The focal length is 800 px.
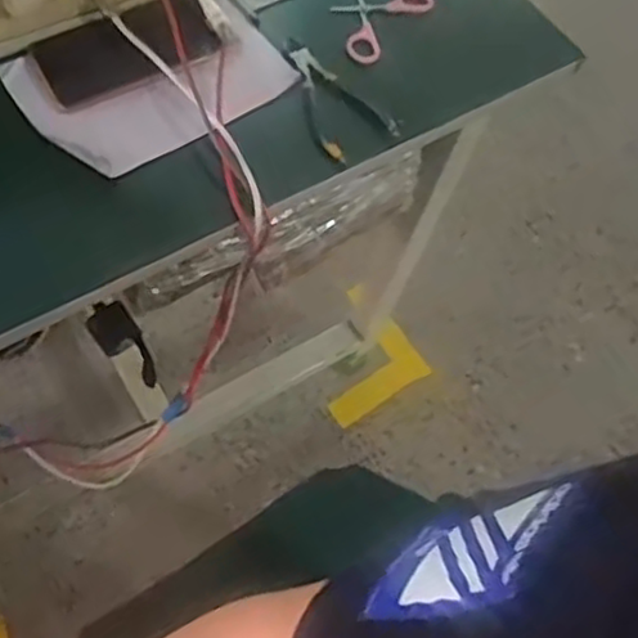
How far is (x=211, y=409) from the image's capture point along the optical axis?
46.67 inches

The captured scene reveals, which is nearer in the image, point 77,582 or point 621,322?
point 77,582

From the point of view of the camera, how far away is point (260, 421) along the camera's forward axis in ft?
4.465

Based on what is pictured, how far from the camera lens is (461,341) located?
1493mm

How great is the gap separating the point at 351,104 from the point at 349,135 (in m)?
0.026

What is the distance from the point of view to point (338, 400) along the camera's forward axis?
1.414 metres

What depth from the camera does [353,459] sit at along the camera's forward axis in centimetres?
138.2

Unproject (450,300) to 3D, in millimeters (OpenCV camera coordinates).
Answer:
(239, -40, 1519)

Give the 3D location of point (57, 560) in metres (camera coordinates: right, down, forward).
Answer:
(-0.386, 0.351, 1.199)

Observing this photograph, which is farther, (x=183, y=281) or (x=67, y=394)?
(x=67, y=394)

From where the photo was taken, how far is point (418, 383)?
4.773 ft

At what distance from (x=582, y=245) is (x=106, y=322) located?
4.054ft

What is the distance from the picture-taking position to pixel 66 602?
3.895 ft

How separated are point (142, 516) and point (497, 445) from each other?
0.597 m

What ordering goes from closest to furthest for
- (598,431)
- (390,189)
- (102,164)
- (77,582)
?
(102,164) → (390,189) → (77,582) → (598,431)

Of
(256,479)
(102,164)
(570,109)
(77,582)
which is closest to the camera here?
(102,164)

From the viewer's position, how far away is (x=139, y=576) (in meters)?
1.223

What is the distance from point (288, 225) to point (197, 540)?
26.71 inches

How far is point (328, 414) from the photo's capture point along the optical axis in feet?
4.590

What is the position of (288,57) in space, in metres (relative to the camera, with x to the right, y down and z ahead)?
(-0.025, -0.222, 0.660)

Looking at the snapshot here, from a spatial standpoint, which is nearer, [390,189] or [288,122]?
[288,122]

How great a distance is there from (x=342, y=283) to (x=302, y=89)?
2.870 ft

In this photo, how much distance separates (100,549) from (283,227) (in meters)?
0.704
